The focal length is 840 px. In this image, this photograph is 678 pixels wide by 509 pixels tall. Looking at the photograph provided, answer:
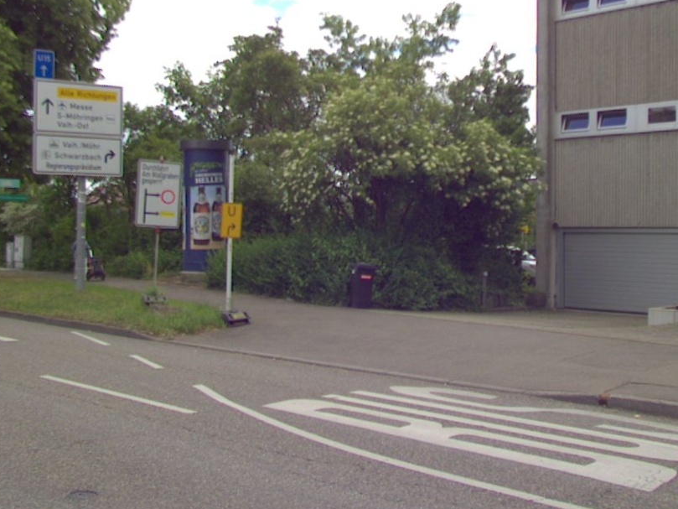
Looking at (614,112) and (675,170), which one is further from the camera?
(614,112)

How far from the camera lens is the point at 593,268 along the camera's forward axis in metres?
22.4

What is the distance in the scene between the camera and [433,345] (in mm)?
12107

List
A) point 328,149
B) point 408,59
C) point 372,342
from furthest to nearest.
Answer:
point 408,59 → point 328,149 → point 372,342

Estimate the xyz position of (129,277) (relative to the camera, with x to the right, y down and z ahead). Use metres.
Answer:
(-7.04, 0.72, 28.54)

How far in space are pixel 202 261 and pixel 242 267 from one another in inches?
150

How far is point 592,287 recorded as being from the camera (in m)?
22.4

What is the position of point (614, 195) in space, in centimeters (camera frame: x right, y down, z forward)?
(729, -150, 2178)

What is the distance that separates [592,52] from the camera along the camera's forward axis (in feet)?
72.6

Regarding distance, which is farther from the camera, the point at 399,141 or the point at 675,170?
the point at 675,170

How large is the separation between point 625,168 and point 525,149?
9.58 ft

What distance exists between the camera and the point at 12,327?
16830 millimetres

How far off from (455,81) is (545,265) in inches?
243

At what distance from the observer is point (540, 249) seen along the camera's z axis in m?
23.0

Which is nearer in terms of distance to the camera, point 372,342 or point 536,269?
point 372,342

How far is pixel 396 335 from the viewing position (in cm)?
1337

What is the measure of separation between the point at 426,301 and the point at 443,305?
88 centimetres

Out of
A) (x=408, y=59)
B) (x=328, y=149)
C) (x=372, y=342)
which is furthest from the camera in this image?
(x=408, y=59)

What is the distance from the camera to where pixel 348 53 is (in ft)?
79.5

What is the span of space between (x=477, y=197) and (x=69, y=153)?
9.54m

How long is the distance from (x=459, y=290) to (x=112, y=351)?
9.61m

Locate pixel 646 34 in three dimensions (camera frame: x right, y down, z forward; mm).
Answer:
(7921, -5480, 21057)

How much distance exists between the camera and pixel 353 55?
964 inches
